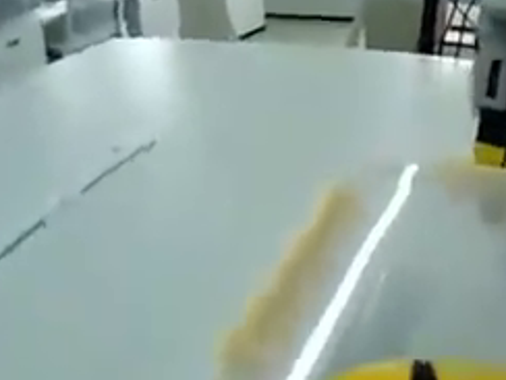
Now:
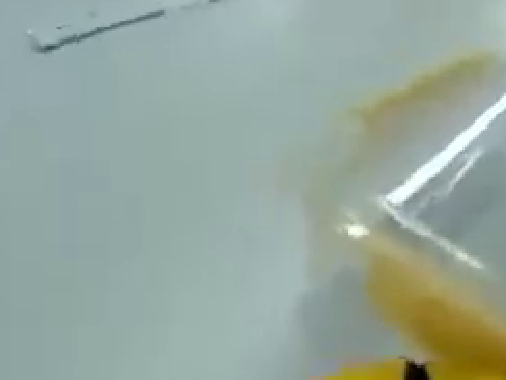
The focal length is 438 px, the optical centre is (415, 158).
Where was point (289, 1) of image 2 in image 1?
[169, 156]
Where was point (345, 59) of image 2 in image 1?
[235, 209]
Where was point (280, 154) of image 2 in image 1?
[205, 347]
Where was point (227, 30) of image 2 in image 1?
[116, 216]
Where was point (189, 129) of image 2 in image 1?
[115, 348]
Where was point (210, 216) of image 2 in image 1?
out of view
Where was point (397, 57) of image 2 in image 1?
[285, 185]
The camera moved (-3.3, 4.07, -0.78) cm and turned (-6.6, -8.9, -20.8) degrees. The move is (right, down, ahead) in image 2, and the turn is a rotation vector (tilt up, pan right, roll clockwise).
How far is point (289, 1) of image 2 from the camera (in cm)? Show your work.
Same point in image 1: (169, 156)
Lens distortion: too large to triangulate
Depth ≈ 43.0 cm
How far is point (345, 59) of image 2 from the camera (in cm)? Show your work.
Same point in image 1: (235, 209)
Lens distortion: too large to triangulate
Depth ≈ 35.7 cm
